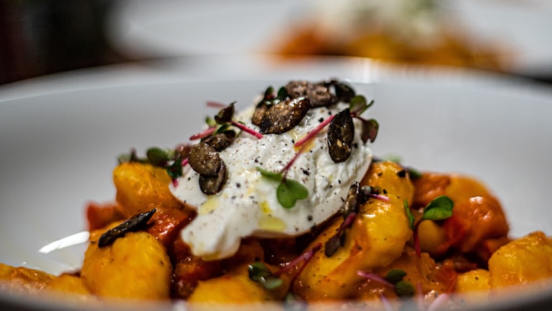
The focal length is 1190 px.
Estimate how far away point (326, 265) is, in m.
0.31
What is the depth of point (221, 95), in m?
0.44
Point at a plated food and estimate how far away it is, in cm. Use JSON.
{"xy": [294, 221], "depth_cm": 31.7}
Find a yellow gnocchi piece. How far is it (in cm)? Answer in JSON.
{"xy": [127, 267], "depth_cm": 30.7}
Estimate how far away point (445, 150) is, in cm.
42.0
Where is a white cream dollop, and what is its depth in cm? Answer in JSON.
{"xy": [259, 190], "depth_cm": 31.7}
